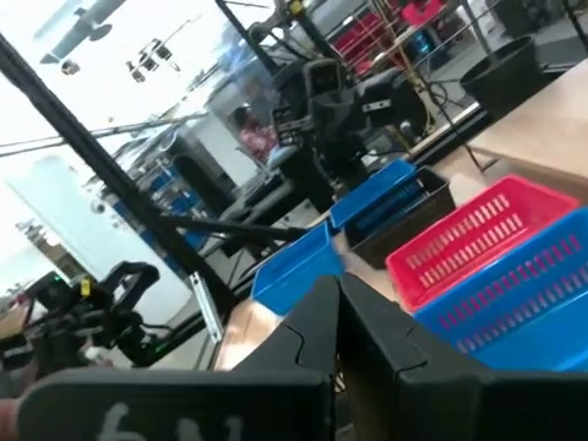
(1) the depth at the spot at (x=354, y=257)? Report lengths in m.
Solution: 0.602 m.
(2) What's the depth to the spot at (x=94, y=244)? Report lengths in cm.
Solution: 319.8 cm.
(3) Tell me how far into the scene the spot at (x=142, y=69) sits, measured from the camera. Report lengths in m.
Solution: 2.603 m.
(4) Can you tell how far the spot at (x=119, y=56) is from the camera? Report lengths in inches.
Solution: 101.7 in.
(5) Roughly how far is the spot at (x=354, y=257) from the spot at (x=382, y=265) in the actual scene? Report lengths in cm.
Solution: 7.8 cm.
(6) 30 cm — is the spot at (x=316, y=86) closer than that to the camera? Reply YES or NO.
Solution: NO.
